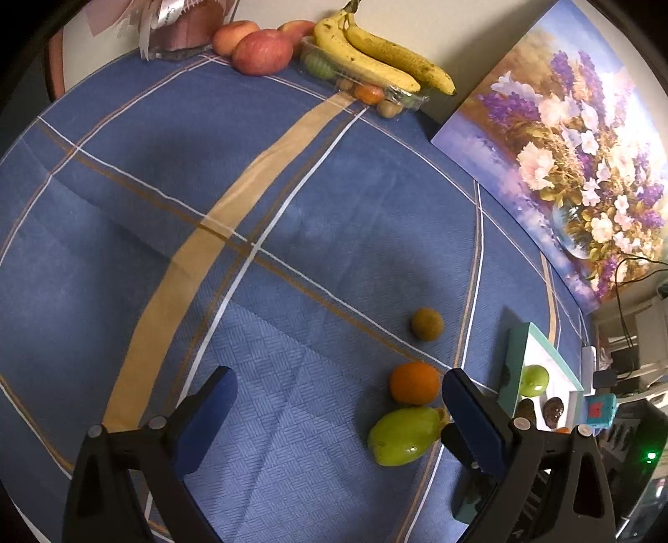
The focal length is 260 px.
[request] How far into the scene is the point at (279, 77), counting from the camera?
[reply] 9.4 in
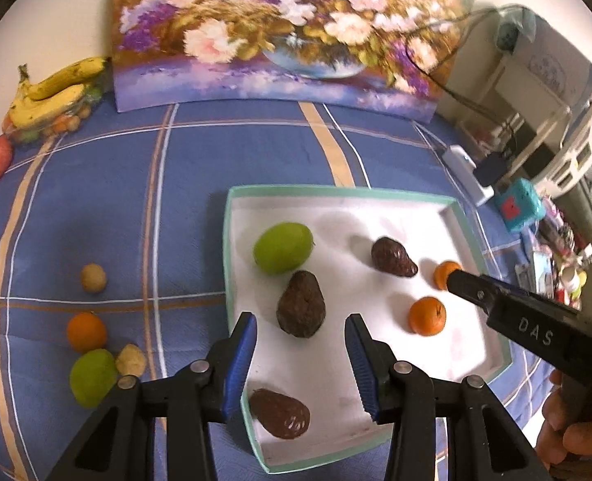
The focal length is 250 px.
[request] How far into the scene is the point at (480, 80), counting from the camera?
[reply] 16.3 in
